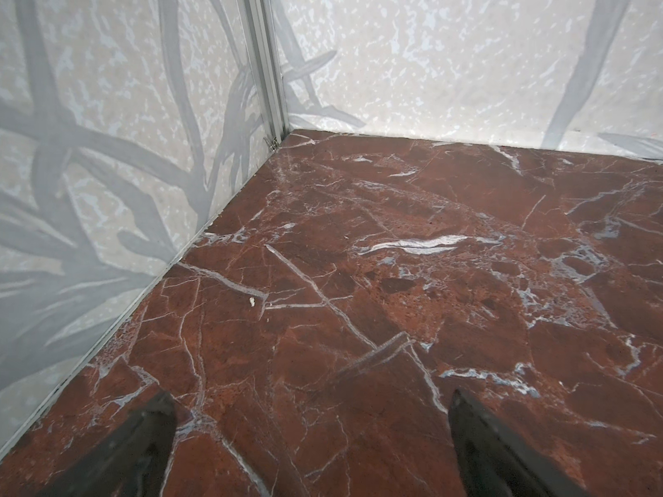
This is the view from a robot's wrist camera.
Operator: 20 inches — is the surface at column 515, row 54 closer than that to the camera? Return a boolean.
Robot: True
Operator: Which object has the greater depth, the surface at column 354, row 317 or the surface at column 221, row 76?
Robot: surface at column 221, row 76
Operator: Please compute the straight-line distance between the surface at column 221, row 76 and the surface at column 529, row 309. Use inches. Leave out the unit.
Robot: 16.2
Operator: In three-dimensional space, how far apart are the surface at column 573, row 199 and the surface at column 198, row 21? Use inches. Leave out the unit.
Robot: 17.2
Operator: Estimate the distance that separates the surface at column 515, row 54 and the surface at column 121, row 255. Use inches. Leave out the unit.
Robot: 19.0
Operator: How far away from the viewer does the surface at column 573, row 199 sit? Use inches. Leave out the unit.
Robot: 11.4
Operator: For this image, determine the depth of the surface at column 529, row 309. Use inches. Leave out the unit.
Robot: 8.5
